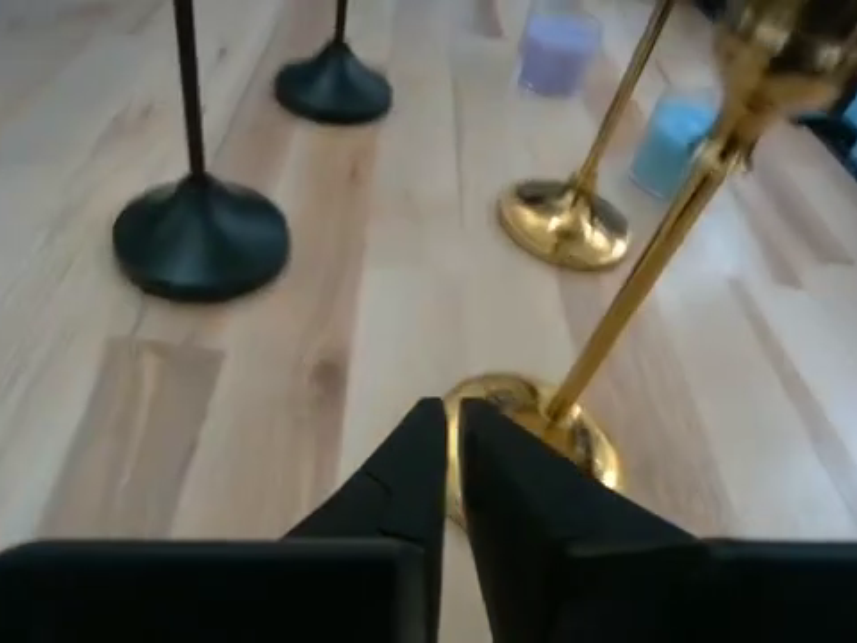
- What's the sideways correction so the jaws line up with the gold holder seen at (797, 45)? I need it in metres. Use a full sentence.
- With respect to the gripper tips, the lateral displacement of the gold holder seen at (797, 45) is 0.049 metres right.
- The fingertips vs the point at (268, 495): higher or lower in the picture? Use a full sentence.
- In the picture, the fingertips appear higher than the point at (268, 495).
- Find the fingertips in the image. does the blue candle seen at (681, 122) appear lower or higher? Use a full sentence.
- The blue candle seen at (681, 122) is higher in the image.
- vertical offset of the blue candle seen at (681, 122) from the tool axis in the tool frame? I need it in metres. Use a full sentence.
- The up/down offset of the blue candle seen at (681, 122) from the tool axis, in gripper coordinates, is 0.054 metres up.
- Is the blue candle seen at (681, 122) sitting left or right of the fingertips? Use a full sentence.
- To grasp the blue candle seen at (681, 122), the jaws have to slide right.
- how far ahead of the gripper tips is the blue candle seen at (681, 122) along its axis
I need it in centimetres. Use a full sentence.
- Moving straight along its axis, the tool tip reaches the level of the blue candle seen at (681, 122) after 23.6 centimetres.
